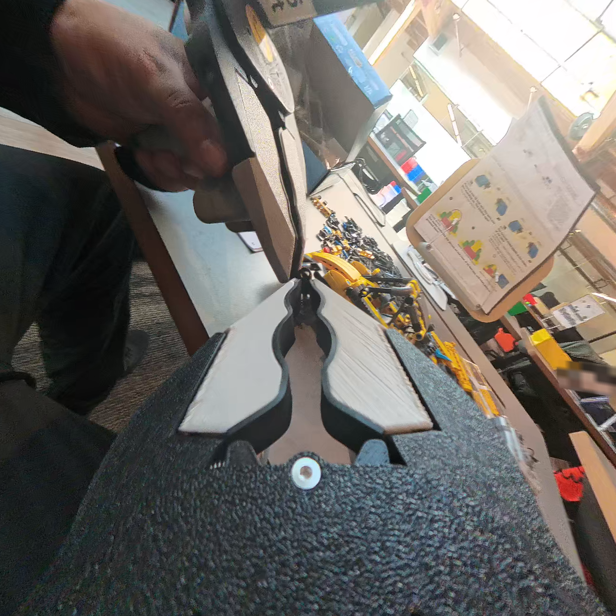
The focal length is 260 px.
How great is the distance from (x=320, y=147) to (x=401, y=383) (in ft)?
1.483

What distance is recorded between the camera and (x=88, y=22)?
133mm

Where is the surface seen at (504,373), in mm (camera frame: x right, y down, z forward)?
(1912, 641, 2514)

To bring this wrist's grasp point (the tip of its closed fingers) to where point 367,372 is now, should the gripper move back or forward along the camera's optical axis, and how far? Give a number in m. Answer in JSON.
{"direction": "back", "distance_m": 0.074}

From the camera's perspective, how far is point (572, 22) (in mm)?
3907

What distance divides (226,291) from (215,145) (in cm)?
10.1

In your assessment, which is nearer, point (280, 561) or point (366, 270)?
point (280, 561)

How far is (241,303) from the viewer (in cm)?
21.2

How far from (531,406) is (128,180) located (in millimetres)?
2525

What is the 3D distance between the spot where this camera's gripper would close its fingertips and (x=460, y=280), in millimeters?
578

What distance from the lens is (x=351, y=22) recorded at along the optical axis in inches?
181.64

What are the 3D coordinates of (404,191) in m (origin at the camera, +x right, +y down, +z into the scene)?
(0.689, -0.838, 1.853)

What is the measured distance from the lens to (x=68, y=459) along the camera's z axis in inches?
6.81

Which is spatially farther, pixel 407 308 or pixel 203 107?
pixel 407 308

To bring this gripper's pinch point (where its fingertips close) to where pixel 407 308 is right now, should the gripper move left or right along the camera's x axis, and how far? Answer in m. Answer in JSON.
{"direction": "right", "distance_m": 0.086}

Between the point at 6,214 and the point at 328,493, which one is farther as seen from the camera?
the point at 6,214

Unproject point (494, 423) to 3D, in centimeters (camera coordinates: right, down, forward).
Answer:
(29.0, 18.0, 40.2)

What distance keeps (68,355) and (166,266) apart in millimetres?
439

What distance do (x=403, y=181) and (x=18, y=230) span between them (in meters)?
2.077

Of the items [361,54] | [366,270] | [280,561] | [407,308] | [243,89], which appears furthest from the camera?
[361,54]

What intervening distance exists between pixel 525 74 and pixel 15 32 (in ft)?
23.541

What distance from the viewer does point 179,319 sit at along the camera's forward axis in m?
0.186

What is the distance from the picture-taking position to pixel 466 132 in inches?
182.96

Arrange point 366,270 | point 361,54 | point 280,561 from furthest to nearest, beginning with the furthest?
point 361,54, point 366,270, point 280,561

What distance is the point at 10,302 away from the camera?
0.708 ft

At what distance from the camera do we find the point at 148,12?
40.9 centimetres

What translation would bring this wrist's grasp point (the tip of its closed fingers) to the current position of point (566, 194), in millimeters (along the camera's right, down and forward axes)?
(627, -261, 474)
